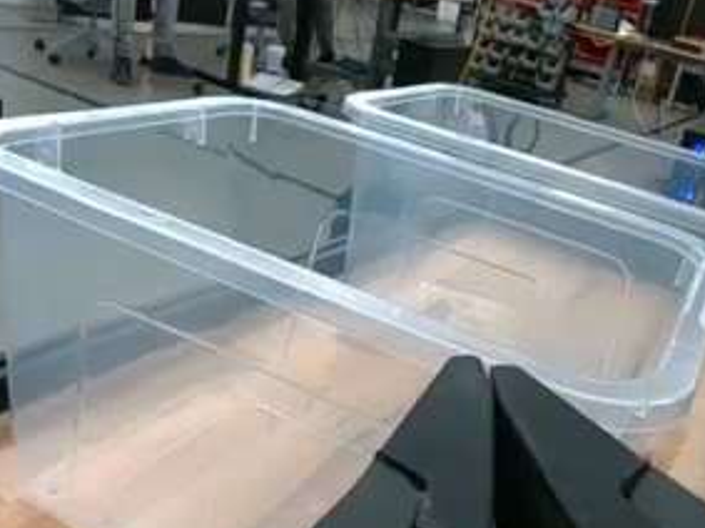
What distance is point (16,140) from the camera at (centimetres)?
Approximately 28.9 centimetres.
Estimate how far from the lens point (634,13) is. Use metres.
About 3.555 metres.
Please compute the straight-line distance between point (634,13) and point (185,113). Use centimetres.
Roughly 363.7 centimetres in a straight line.
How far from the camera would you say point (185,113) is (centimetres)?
35.7 centimetres, roughly.
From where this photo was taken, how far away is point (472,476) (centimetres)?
That's 7.2 centimetres.
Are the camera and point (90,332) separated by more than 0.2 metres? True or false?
true
